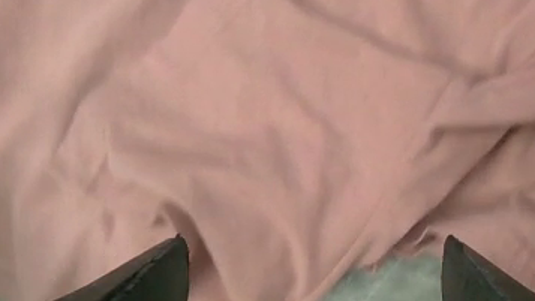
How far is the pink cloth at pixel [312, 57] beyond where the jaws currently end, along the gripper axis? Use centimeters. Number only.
17
